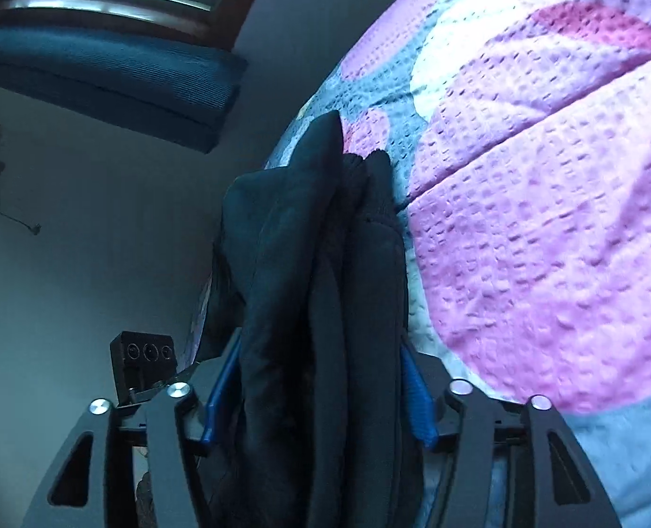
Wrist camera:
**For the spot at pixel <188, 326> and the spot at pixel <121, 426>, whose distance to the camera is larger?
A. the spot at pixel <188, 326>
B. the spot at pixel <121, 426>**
A. the spot at pixel <188, 326>

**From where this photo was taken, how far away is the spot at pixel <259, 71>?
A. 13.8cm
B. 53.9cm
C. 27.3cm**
B. 53.9cm

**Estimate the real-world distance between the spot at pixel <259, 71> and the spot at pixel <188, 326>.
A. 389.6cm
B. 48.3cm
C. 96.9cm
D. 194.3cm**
C. 96.9cm

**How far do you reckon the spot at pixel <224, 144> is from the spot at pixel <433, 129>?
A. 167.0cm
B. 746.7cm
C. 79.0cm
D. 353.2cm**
C. 79.0cm

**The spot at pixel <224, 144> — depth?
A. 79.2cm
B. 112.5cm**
A. 79.2cm

